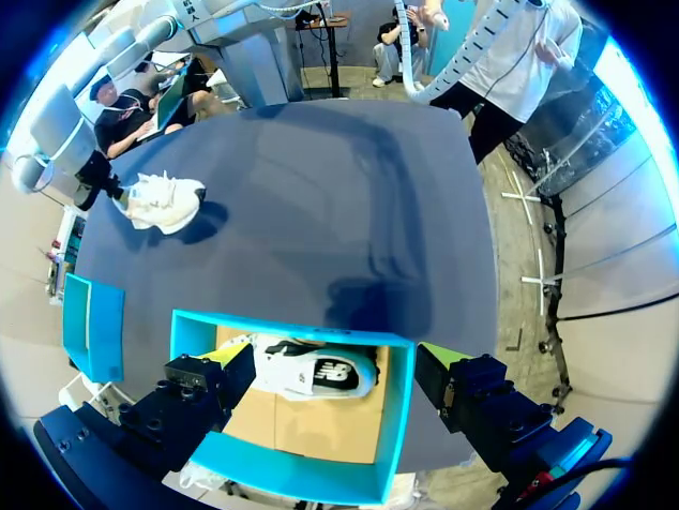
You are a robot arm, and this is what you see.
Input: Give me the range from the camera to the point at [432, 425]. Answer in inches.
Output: About 13.2in.
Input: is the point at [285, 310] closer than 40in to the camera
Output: yes
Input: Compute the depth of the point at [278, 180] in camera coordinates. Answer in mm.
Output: It's 506mm away.
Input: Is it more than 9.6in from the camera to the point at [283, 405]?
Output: yes
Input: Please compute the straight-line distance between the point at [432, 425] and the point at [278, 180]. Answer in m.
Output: 0.644m
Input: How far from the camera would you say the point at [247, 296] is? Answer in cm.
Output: Roughly 43.4cm.
